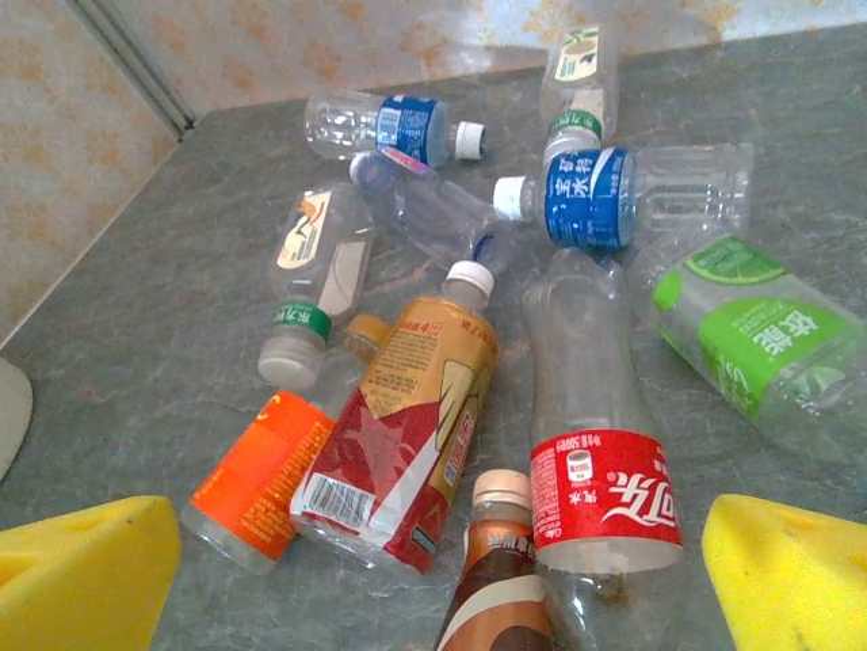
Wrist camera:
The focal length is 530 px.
### Looking at the picture, is the red label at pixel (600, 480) down or up from the white cap at pixel (470, 132)? Just say which.
down

### Which is true of the white cap at pixel (470, 132) compared with the red label: it is farther from the camera, or it is closer to the camera?
farther

### Compared with 9 cm, is the red label wider?
no

